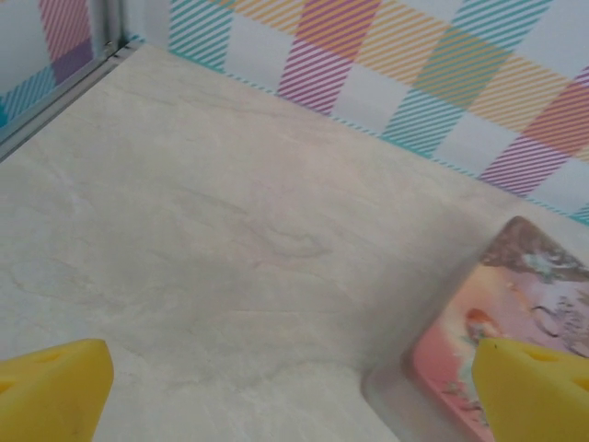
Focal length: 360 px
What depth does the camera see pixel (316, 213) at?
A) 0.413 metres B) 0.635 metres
A
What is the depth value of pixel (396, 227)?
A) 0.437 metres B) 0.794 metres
A
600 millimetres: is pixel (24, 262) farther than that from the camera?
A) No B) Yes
A
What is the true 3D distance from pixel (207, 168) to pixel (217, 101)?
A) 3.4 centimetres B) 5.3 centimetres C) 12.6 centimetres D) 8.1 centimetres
C
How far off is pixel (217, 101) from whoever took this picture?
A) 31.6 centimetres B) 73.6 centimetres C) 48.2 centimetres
C
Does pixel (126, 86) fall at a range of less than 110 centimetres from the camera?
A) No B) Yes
B
